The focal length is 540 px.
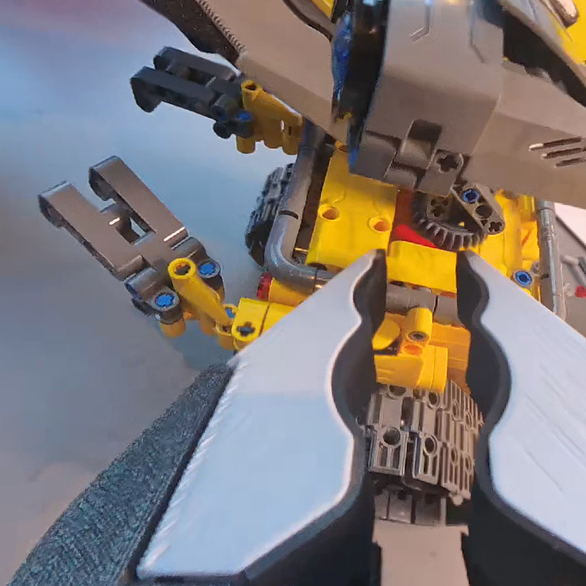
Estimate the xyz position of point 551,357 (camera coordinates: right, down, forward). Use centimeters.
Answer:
(4.6, 1.1, 8.7)

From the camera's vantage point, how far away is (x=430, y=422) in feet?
0.552

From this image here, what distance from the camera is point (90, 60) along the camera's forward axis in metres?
0.381

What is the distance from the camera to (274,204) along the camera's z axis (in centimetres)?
22.1

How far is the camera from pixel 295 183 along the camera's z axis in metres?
0.178

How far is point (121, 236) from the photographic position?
182mm

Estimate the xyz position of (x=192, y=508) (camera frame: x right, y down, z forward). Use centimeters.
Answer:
(-1.2, 2.8, 7.4)

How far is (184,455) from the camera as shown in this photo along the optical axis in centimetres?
8.3

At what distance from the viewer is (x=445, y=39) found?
0.103 m

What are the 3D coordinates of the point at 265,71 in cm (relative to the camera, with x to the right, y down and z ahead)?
(-0.5, -6.2, 15.8)

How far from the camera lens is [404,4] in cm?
10.4

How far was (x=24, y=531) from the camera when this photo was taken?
22.5 cm
